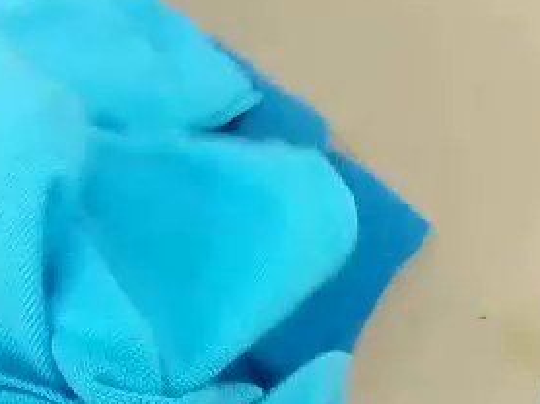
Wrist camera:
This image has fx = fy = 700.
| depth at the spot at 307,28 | 39.6 cm |
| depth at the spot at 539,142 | 41.1 cm |
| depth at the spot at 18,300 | 14.3 cm |
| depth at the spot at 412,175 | 39.6 cm |
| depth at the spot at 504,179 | 40.4 cm |
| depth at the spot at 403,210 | 37.7 cm |
